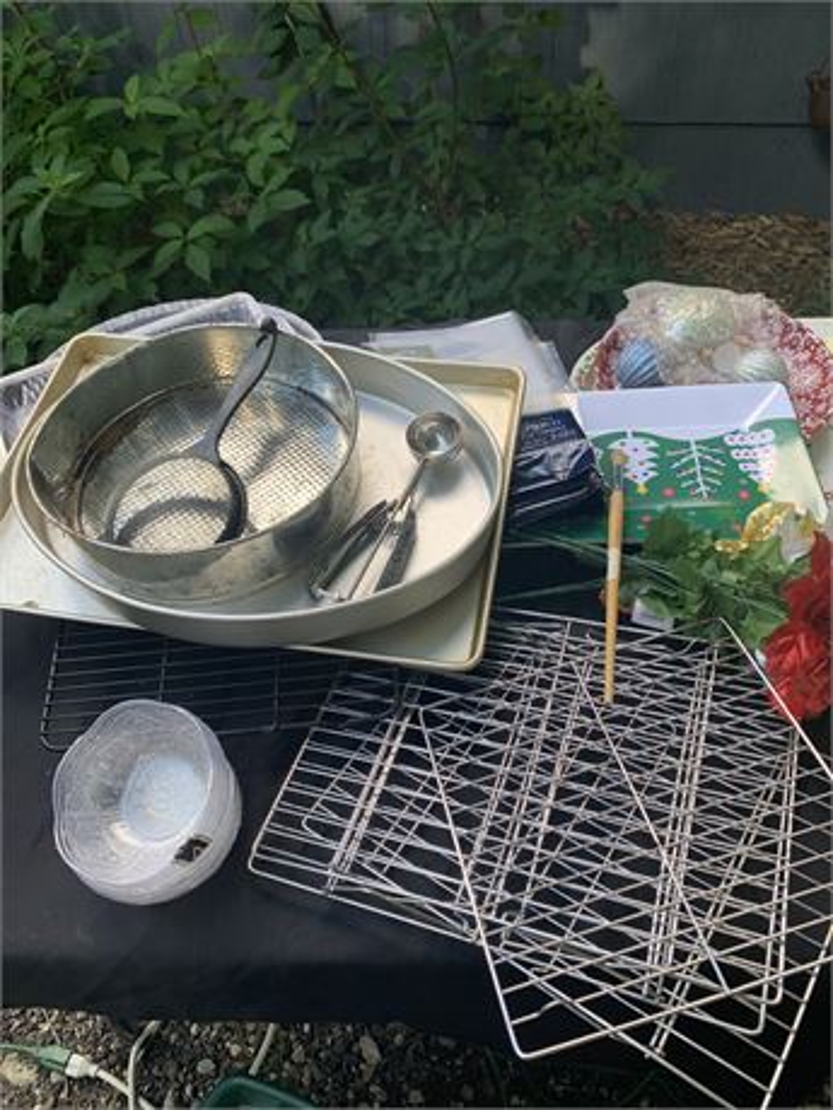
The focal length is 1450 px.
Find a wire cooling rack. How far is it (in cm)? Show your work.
Pixel: (177, 681)
Edges: (49, 676), (327, 686)
Span in pixels = √((327 − 49)² + (686 − 676)²) = 278 px
Real span ≈ 20.4 cm
Depth = focal length × real span ÷ span in pixels = 1450 × 20.4 ÷ 278 = 106.4 cm
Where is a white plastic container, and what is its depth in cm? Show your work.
Pixel: (146, 804)
Edges: (131, 901), (160, 703)
Span in pixels = √((160 − 131)² + (901 − 703)²) = 200 px
Real span ≈ 13.7 cm
Depth = focal length × real span ÷ span in pixels = 1450 × 13.7 ÷ 200 = 99.3 cm
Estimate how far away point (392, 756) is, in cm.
100.9
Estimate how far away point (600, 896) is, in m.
0.942
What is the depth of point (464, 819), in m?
0.992
